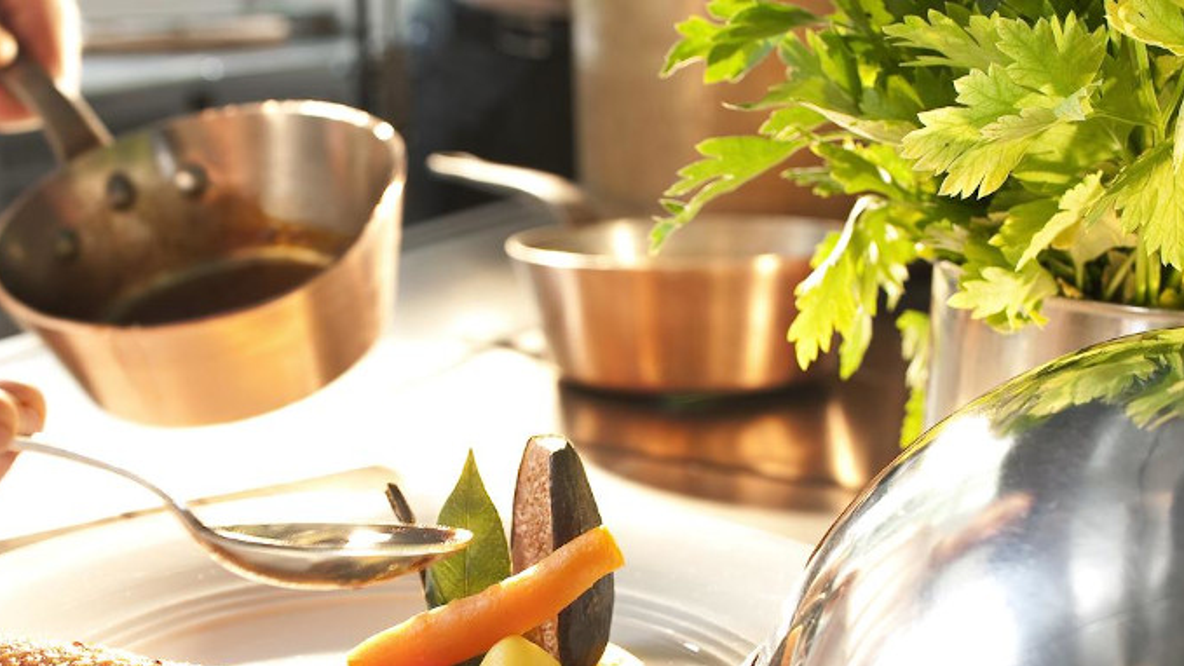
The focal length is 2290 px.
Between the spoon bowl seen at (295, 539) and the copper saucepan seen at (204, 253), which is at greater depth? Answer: The copper saucepan.
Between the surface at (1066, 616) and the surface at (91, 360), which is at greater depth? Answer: The surface at (91, 360).
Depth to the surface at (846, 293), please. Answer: Roughly 61.6 cm.
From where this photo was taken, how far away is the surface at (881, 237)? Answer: Roughly 61.0 cm.
